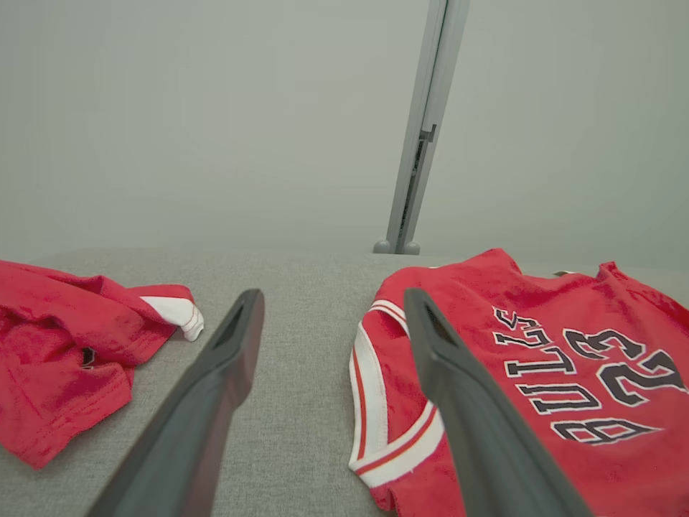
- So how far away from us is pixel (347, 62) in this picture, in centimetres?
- about 64.7 centimetres
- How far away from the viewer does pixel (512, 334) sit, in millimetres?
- about 306 millimetres
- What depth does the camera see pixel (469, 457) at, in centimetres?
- about 6.2 centimetres
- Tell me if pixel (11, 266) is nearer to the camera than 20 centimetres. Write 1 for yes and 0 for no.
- 0
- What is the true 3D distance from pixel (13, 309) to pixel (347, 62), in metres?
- about 0.621 metres
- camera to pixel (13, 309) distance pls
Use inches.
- about 8.3 inches
